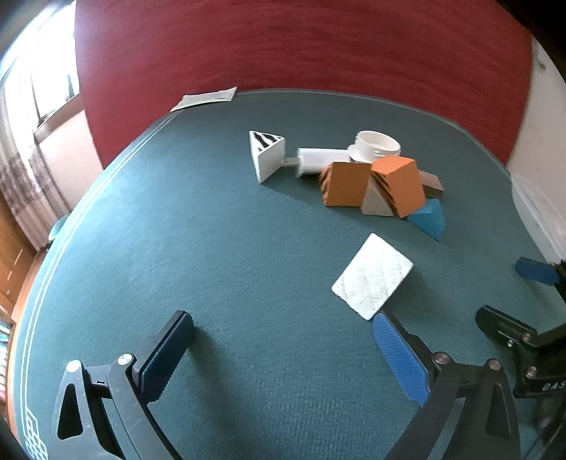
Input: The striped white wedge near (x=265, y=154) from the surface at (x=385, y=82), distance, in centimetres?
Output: 54.8
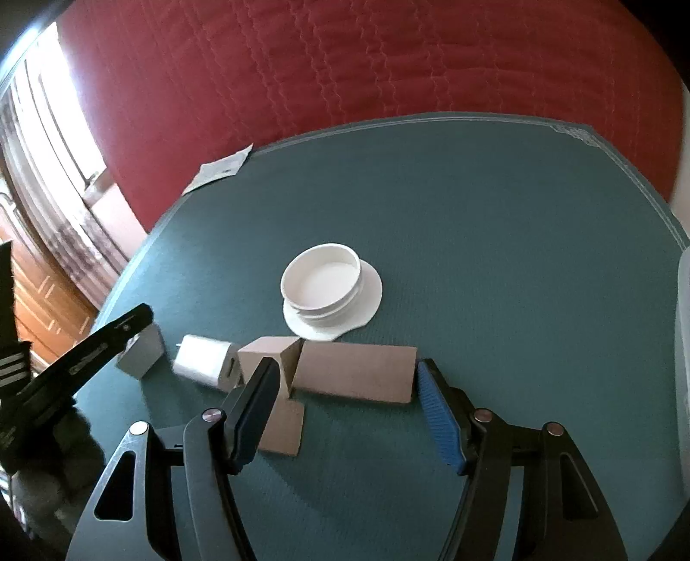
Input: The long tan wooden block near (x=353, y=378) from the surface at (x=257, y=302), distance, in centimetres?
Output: 10.4
